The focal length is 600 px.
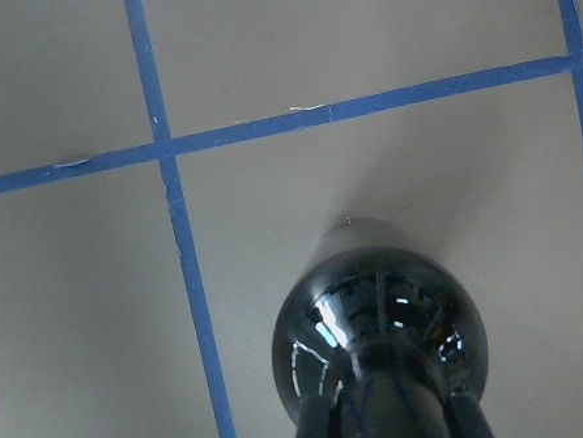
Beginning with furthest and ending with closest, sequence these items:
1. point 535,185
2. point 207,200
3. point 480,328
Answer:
point 207,200 > point 535,185 > point 480,328

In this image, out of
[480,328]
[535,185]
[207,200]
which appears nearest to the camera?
[480,328]

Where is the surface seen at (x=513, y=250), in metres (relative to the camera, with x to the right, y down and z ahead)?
(0.127, 0.018, 0.339)

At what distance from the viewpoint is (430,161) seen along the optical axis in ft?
1.116

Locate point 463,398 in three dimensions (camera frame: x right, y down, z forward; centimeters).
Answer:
(4.4, 4.6, 15.2)

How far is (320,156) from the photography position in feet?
1.142

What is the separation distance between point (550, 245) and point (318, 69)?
16.7 cm

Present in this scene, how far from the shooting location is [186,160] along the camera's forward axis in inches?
14.11

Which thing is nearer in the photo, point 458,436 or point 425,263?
point 458,436

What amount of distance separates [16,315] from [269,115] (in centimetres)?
19.4

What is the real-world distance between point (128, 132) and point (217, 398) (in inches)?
6.51

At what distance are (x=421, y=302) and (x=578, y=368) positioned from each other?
198 millimetres

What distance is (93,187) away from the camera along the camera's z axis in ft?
1.204

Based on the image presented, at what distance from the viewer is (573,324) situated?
0.338 metres

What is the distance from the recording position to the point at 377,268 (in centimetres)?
20.6

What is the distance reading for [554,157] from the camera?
13.03 inches

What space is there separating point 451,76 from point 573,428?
217 millimetres

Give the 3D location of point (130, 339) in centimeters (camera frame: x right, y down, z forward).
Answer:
(-9.6, 7.2, 37.2)

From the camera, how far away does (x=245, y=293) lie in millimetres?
361

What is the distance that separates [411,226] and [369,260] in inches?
5.58

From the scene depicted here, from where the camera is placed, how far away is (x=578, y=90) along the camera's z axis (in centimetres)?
32.6

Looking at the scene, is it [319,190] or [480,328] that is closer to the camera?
[480,328]

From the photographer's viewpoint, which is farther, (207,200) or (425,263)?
(207,200)
